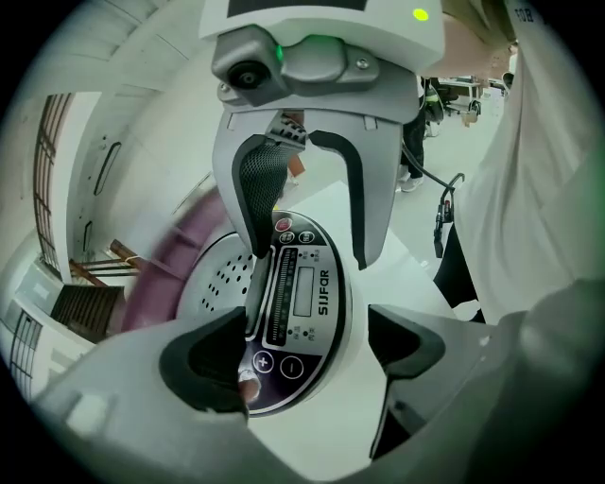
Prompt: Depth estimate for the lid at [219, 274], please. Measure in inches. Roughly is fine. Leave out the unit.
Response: 11

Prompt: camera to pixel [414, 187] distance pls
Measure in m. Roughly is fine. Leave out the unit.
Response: 1.23

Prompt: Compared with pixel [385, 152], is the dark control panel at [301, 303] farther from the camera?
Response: Yes.

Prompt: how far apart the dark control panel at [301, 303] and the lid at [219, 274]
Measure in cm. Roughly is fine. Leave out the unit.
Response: 25

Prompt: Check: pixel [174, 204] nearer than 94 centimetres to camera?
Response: No.

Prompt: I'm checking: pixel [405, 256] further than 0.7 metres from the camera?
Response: No.

